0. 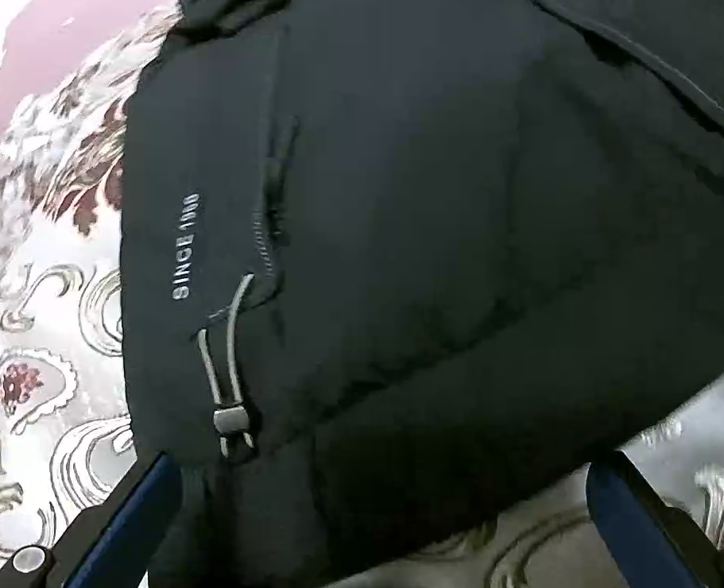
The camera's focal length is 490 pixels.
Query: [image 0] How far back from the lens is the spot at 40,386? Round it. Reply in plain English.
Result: Somewhere near 8 inches.
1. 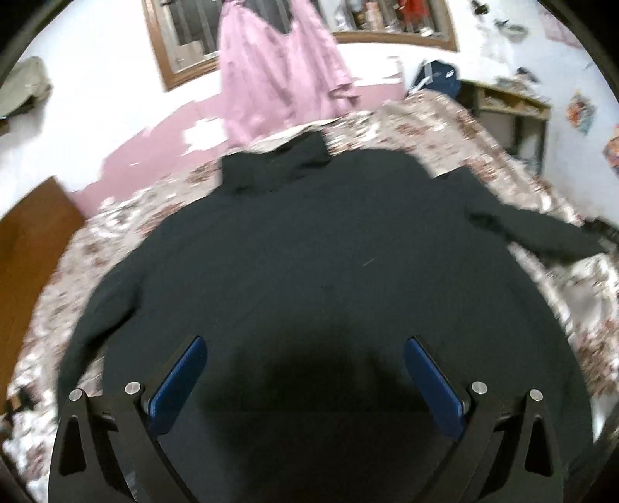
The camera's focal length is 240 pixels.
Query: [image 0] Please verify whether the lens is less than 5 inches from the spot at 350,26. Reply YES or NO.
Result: NO
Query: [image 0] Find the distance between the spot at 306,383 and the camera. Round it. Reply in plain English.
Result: It's roughly 6 inches from the lens.
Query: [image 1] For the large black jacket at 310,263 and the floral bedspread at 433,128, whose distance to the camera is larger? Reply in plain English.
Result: The floral bedspread lies farther out.
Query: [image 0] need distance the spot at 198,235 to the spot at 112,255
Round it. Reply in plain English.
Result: Around 3 inches.
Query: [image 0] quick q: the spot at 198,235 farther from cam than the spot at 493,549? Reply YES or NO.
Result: YES
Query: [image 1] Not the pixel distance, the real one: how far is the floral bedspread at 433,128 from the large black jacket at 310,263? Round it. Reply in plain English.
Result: Just about 37 inches.
